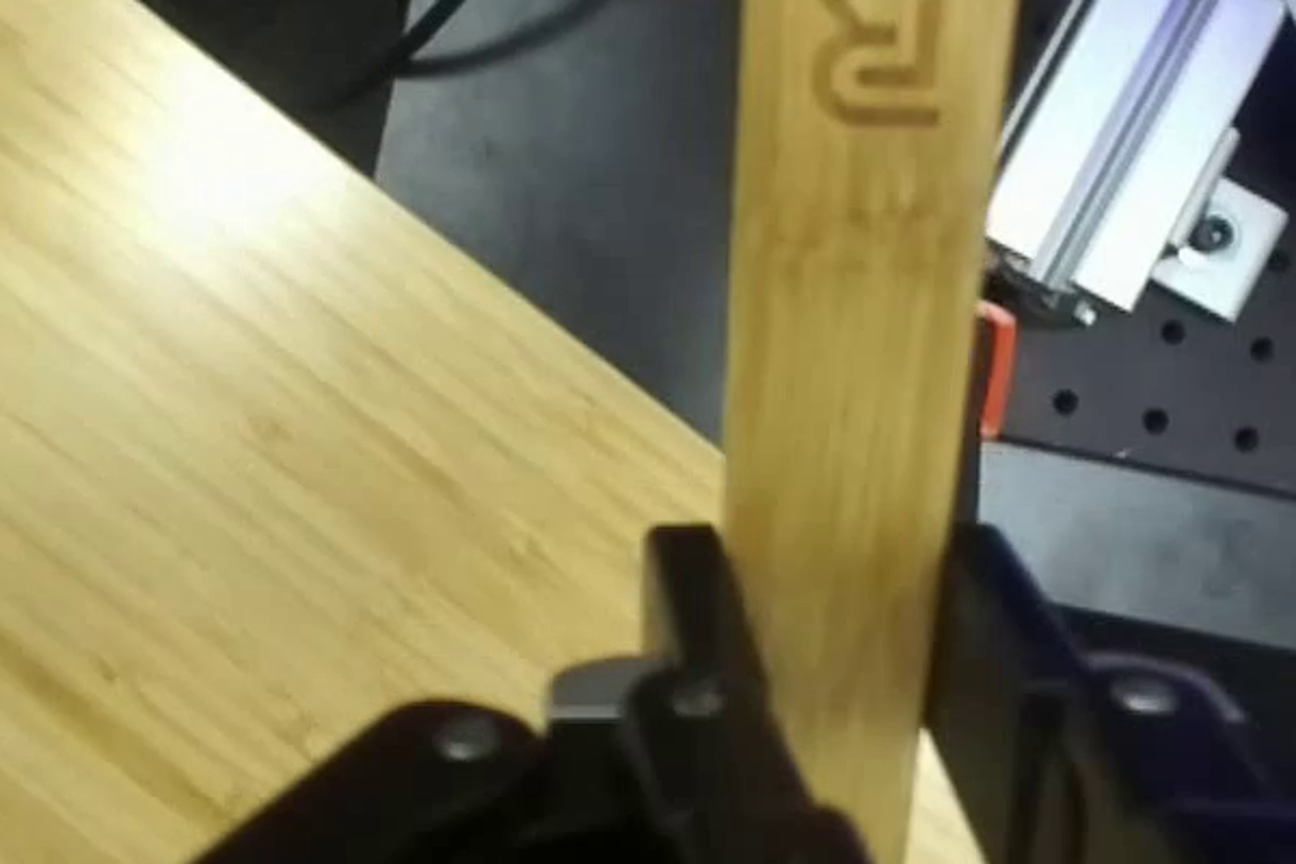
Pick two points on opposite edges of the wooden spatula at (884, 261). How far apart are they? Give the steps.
True size ≈ 2.2 cm
Endpoints: (733, 247), (978, 271)
Apparent size = √((978 − 733)² + (271 − 247)²) = 246 px
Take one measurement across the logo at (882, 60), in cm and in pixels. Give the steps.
True size ≈ 1.0 cm
Endpoints: (815, 59), (936, 62)
Apparent size = √((936 − 815)² + (62 − 59)²) = 121 px
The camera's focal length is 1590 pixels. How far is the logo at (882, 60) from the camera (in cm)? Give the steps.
Depth = focal length × true size / apparent size = 1590 × 1.0 / 121 = 13.1 cm
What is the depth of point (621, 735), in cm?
12.3
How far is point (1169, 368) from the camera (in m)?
0.436
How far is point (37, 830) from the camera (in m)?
0.351
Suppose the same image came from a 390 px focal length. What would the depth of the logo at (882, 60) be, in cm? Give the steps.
Depth = focal length × true size / apparent size = 390 × 1.0 / 121 = 3.2 cm
